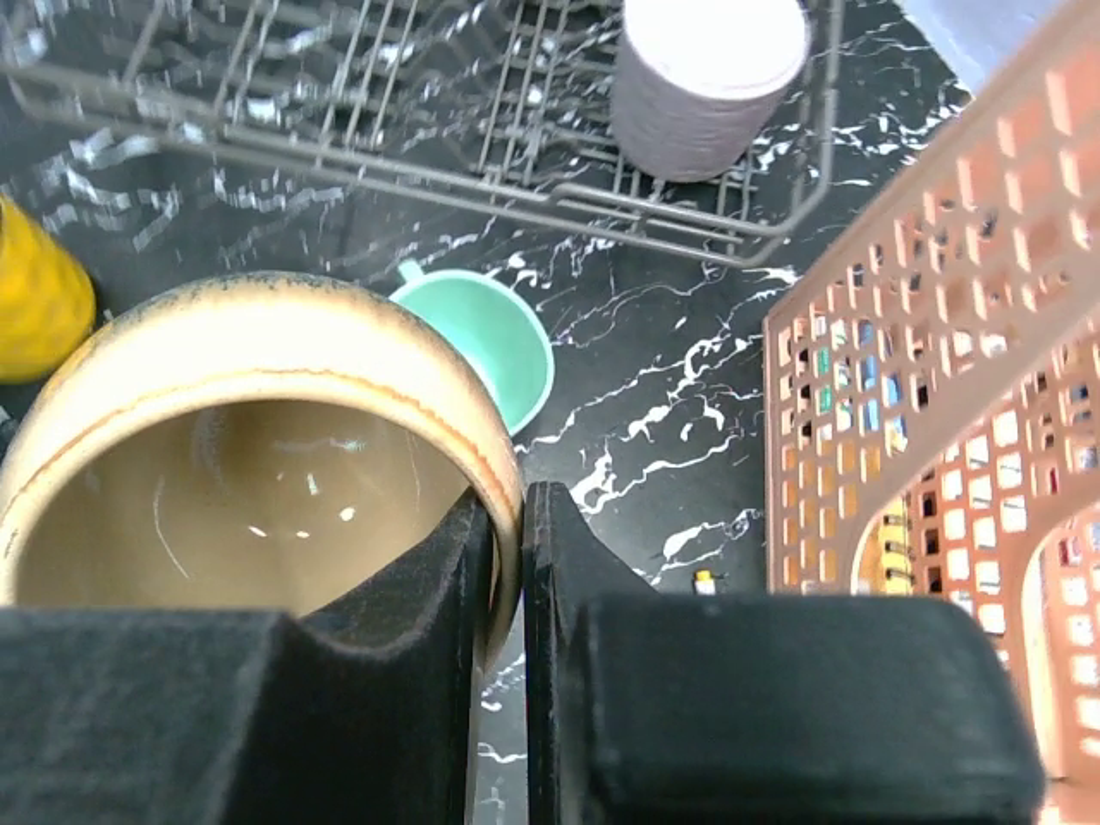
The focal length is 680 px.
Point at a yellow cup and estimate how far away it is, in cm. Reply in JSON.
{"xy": [47, 299], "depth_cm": 34.1}
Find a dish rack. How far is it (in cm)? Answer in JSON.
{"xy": [459, 103], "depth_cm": 44.5}
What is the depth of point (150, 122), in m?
0.424
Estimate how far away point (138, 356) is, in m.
0.103
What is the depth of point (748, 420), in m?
0.404
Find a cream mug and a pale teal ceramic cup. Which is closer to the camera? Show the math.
Cream mug: at (258, 437), depth ≈ 18.2 cm
Pale teal ceramic cup: at (483, 318), depth ≈ 36.6 cm
Depths: 18.2 < 36.6
Answer: cream mug
